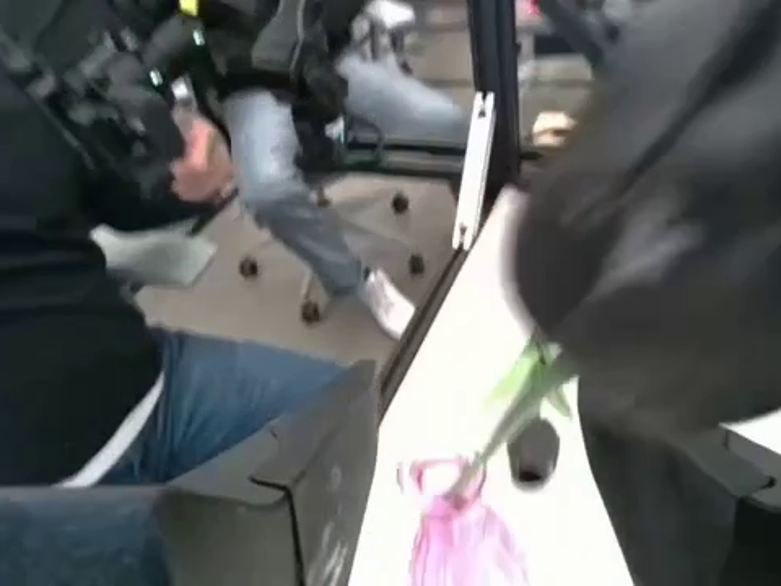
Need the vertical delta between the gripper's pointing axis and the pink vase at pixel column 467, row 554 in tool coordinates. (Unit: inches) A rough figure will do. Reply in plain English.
Shift 5in down to line up.
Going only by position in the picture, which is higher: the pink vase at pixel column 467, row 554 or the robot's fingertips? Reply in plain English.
The robot's fingertips are higher in the picture.
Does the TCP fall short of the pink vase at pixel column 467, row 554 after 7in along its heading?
Nope
